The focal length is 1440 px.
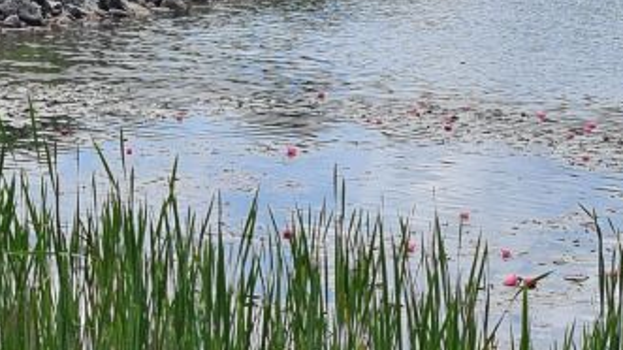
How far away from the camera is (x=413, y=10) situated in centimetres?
3723

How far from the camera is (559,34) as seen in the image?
3114cm

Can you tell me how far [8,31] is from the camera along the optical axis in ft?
90.6

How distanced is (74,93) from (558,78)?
8030 millimetres

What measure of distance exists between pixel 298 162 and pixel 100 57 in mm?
10196

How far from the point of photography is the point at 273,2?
39059 mm

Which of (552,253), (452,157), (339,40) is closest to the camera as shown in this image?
(552,253)

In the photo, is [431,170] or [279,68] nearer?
[431,170]

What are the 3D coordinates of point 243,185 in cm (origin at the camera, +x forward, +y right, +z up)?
(1284, -59, -9)

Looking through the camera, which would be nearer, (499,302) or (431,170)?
(499,302)

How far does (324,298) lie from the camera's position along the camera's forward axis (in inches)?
213

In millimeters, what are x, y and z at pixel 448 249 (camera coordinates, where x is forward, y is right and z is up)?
(10194, 974, -528)

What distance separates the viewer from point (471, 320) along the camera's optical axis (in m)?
4.70

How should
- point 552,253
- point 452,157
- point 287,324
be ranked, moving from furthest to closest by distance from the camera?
point 452,157 → point 552,253 → point 287,324

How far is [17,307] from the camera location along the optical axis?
519 cm

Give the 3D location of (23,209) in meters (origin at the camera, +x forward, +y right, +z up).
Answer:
(10.04, -1.95, -0.23)

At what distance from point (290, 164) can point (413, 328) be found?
9082mm

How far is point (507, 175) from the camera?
13.7 metres

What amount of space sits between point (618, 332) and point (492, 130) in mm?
11906

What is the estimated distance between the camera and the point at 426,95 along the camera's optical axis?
795 inches

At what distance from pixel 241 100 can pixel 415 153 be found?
476 cm

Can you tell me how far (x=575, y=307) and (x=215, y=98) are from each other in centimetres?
1076

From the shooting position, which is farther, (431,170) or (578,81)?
(578,81)
